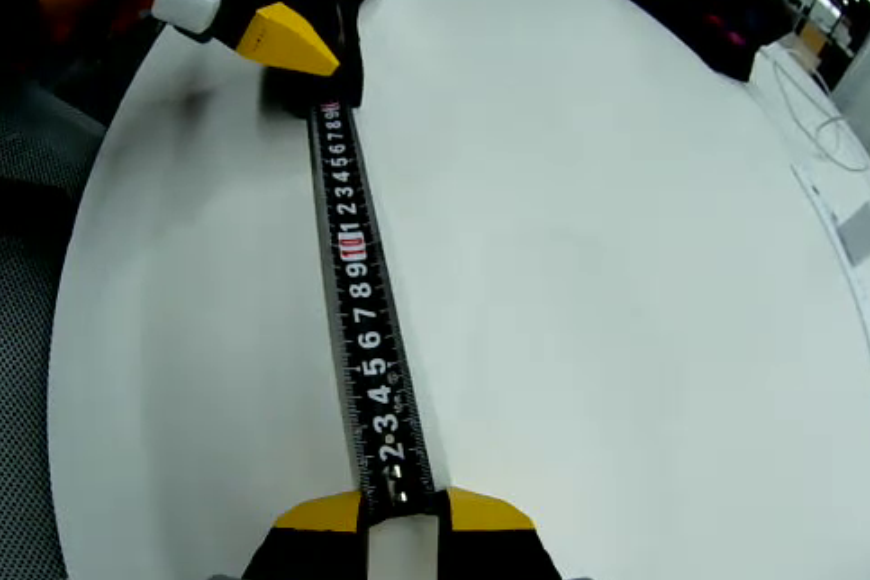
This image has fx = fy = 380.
Would you mind estimating how wide the tape measure @ (377, 400) is in centimeters? Roughly is fine.
2cm
How far away from the viewer does the tape measure @ (377, 400) sit?
a) 18cm
b) 8cm
c) 26cm
d) 12cm
d)
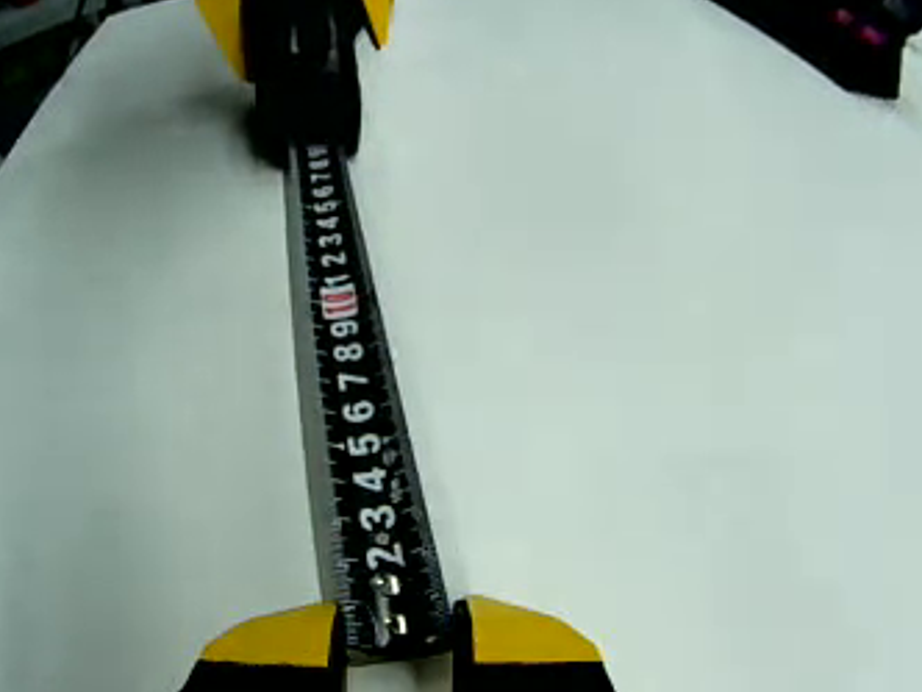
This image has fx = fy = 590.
How far away from the viewer does the tape measure @ (373, 523) sit?
a) 1cm
b) 3cm
c) 13cm
d) 6cm
c)
